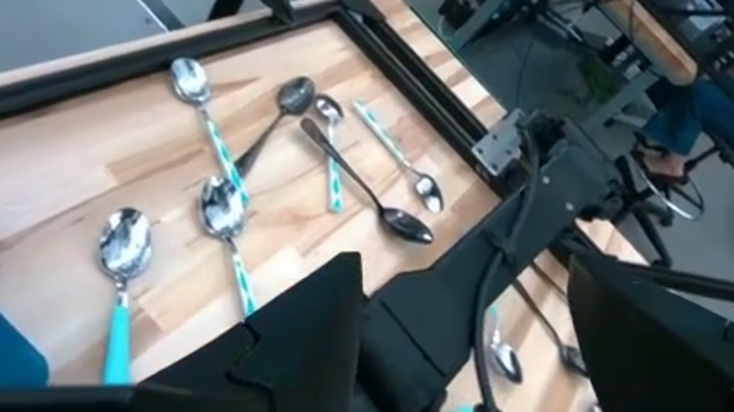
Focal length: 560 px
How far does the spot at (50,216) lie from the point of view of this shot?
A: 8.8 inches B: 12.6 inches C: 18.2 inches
C
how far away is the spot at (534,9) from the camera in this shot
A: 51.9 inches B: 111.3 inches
B
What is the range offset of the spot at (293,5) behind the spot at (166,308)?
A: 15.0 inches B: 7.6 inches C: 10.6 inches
C
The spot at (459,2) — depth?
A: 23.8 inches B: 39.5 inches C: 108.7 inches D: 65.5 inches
C
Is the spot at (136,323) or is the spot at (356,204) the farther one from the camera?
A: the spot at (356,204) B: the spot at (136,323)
A
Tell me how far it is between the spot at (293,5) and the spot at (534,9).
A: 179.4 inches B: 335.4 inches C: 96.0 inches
C
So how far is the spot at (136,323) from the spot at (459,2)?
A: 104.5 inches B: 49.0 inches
A
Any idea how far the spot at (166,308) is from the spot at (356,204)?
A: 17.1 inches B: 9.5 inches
B
